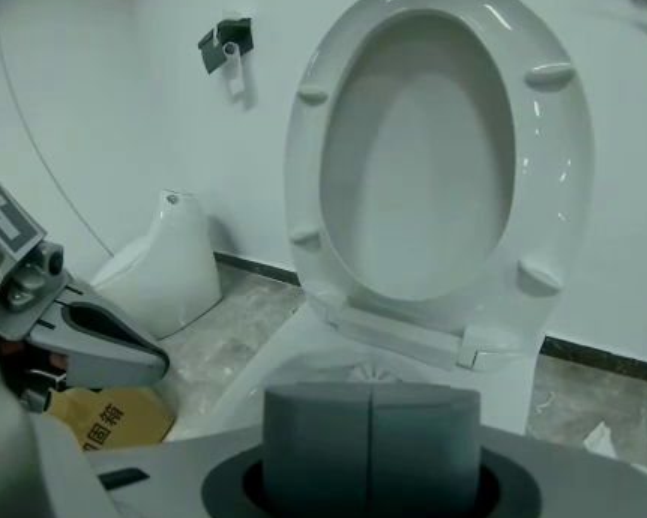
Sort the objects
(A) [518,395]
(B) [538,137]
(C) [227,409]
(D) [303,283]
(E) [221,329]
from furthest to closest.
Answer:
(E) [221,329]
(D) [303,283]
(C) [227,409]
(A) [518,395]
(B) [538,137]

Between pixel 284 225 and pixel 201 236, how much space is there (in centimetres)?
41.7

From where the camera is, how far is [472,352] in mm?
201

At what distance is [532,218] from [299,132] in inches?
10.95

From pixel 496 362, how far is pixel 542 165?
0.21 meters

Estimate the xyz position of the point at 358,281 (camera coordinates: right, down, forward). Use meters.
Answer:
(0.041, 0.027, 0.272)

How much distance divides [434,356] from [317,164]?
10.73 inches

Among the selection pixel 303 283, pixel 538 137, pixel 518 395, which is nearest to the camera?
pixel 538 137

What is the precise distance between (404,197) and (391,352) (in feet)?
0.67

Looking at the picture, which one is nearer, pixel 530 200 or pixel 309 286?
pixel 530 200

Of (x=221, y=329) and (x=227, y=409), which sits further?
(x=221, y=329)

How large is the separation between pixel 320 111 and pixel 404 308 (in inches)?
9.97

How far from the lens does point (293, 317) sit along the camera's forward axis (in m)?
0.39

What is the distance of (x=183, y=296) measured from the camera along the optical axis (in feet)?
3.37

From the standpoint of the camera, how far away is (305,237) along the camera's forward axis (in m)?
0.32

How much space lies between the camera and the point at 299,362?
1.017ft

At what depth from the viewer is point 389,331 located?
10.49 inches

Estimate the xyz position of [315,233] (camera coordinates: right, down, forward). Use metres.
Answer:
(-0.010, -0.034, 0.307)

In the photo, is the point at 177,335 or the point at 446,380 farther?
the point at 177,335

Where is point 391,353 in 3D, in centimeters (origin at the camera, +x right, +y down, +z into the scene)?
(8.8, 12.7, 27.6)

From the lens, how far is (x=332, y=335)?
330 mm

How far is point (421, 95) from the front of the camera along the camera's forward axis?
21.8cm

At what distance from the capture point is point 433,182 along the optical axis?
9.41 inches
